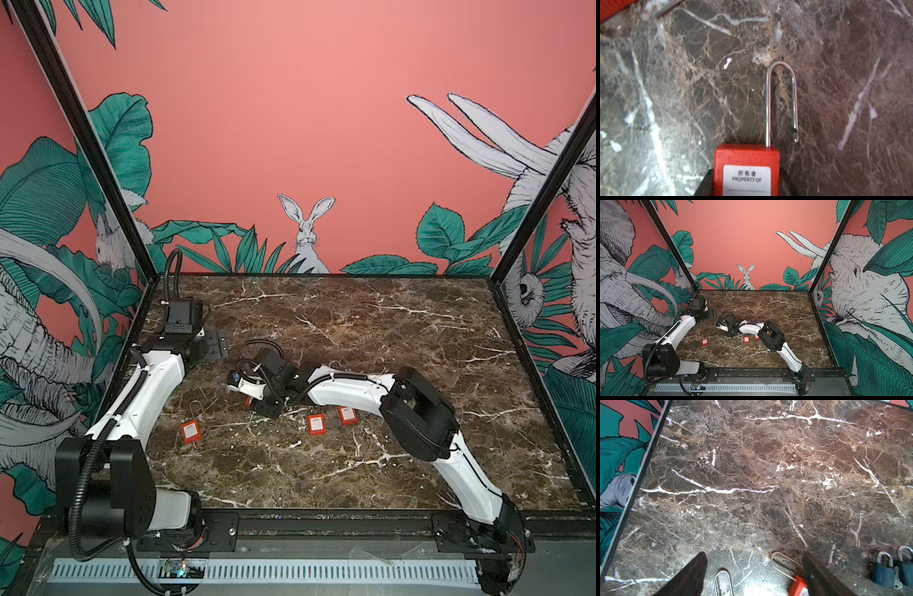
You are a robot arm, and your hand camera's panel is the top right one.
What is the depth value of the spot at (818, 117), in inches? Looks like 4.6 inches.
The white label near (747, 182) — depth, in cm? Roughly 7.3 centimeters from the viewpoint.
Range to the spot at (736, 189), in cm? The spot at (736, 189) sits about 7.3 centimeters away.
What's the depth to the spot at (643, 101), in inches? Roughly 3.7 inches from the viewpoint.
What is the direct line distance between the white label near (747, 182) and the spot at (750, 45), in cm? They're about 9.1 centimeters apart.
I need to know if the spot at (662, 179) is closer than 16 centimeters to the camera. yep
